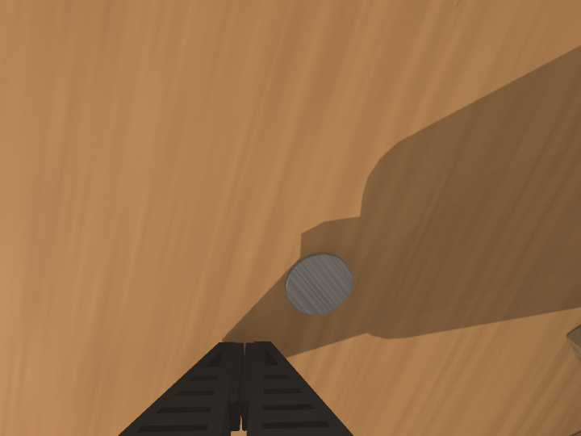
Which way should you move, and how far in each direction, so you point directly at the coin in centimeters?
Answer: Roughly 2.2 cm right and 2.3 cm up.
Which way should you move, and how far in each direction, so you point directly at the surface at column 551, row 398 in centimeters?
Answer: Roughly 11.5 cm right and 4.0 cm down.
Which way should you move, and how far in each direction, so you point directly at the surface at column 480, row 21 in centimeters?
Answer: Roughly 6.0 cm right and 9.1 cm up.
